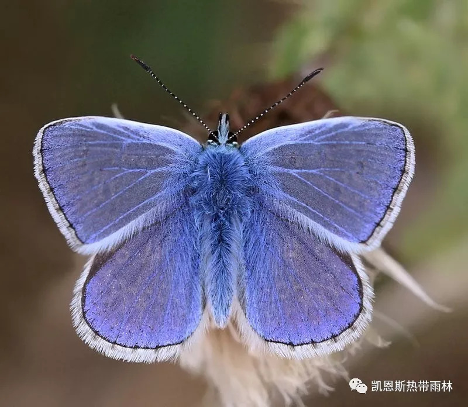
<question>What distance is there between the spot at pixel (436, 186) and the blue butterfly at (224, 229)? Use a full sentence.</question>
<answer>The spot at pixel (436, 186) and the blue butterfly at (224, 229) sit about 2.9 centimeters from each other.</answer>
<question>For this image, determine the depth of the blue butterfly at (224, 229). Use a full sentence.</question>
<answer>The camera is separated from the blue butterfly at (224, 229) by 6.5 centimeters.</answer>
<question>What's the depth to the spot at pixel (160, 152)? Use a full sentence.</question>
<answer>The range from the camera to the spot at pixel (160, 152) is 6.3 centimeters.</answer>
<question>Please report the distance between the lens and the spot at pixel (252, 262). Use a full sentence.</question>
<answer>The camera is separated from the spot at pixel (252, 262) by 6.4 centimeters.</answer>
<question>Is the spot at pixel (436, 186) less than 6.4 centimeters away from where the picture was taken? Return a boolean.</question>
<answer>False</answer>
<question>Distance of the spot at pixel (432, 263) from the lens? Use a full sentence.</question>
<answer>The spot at pixel (432, 263) appears at a camera distance of 8.3 centimeters.</answer>
